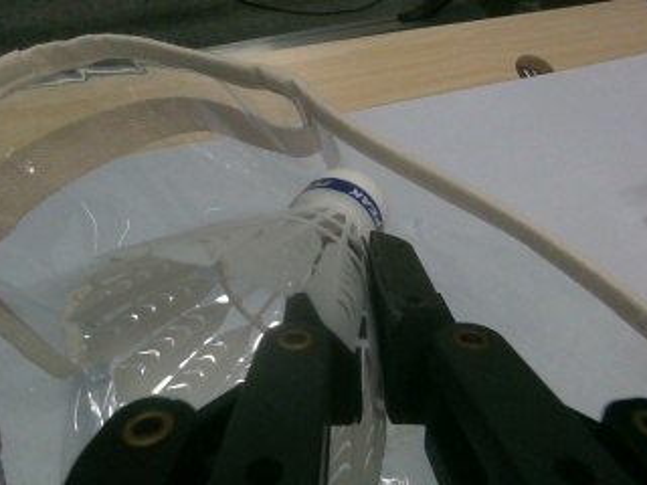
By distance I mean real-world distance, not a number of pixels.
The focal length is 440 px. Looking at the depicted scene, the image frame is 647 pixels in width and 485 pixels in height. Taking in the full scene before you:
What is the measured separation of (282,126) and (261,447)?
159 mm

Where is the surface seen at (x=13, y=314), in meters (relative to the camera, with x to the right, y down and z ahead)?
(-0.146, 0.034, 0.201)

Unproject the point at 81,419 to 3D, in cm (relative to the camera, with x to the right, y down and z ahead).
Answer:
(-14.9, 10.9, 26.6)

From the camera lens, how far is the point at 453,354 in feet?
0.222

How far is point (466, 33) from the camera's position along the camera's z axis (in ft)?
1.617

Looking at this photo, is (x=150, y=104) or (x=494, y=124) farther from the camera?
(x=494, y=124)

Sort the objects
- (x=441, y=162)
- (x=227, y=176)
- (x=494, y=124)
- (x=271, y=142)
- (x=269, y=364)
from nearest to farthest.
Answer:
(x=269, y=364)
(x=271, y=142)
(x=227, y=176)
(x=441, y=162)
(x=494, y=124)

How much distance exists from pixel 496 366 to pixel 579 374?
337mm

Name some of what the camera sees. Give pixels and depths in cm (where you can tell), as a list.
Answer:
- clear plastic bag (494, 213)
- white shuttlecock (342, 217): 13.6 cm

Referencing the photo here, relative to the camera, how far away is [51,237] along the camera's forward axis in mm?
301

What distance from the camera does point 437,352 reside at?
0.069 meters

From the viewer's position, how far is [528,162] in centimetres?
41.0

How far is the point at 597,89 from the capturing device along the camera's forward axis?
0.466 metres

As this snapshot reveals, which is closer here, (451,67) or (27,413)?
(27,413)

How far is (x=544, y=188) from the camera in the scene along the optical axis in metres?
0.403

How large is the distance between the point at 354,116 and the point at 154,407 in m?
0.359

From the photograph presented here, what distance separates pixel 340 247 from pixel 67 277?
0.825ft

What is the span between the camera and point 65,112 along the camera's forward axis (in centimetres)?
35.2
